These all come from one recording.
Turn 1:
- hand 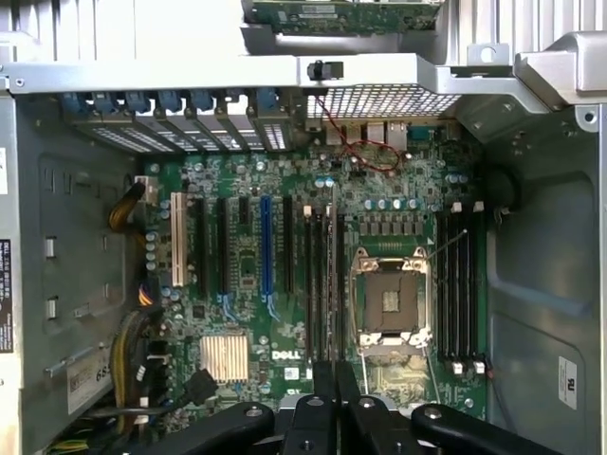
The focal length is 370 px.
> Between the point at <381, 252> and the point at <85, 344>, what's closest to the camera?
point at <85, 344>
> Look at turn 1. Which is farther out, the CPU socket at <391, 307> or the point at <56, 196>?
CPU socket at <391, 307>
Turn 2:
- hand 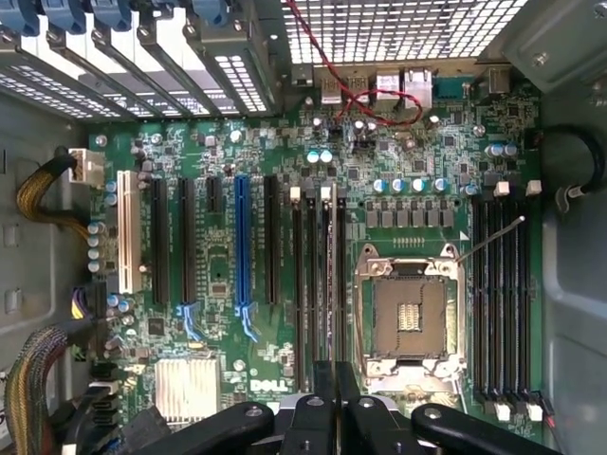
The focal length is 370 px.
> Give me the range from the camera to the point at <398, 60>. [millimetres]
225
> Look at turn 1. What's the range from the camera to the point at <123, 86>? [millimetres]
202
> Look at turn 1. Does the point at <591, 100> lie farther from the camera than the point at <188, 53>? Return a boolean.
false
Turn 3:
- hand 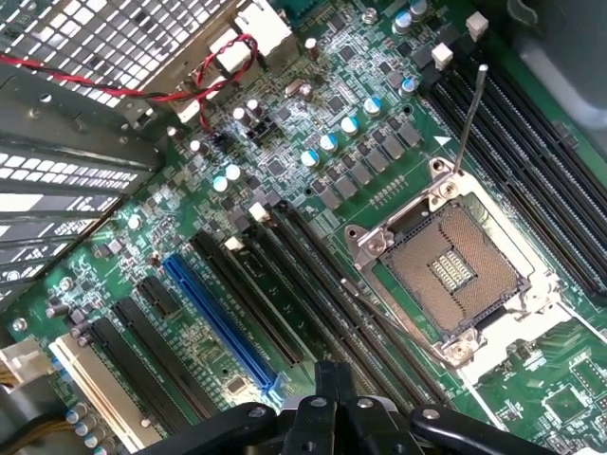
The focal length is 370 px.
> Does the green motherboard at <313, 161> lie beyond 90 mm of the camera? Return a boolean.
true
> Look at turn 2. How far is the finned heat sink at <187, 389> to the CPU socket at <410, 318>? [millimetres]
166
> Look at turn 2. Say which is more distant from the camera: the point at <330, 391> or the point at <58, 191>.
point at <58, 191>
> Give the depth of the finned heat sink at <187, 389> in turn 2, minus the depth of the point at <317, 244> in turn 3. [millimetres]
66
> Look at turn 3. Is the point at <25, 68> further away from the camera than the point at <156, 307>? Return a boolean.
false
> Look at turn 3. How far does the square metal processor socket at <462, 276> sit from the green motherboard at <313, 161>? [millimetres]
99
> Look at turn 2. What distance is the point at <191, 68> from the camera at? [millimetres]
189
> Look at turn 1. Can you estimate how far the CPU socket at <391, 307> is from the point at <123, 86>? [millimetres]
282
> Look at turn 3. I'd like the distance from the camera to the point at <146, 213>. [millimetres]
215
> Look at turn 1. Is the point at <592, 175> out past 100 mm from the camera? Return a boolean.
true
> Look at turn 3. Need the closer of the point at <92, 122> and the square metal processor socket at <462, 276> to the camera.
point at <92, 122>
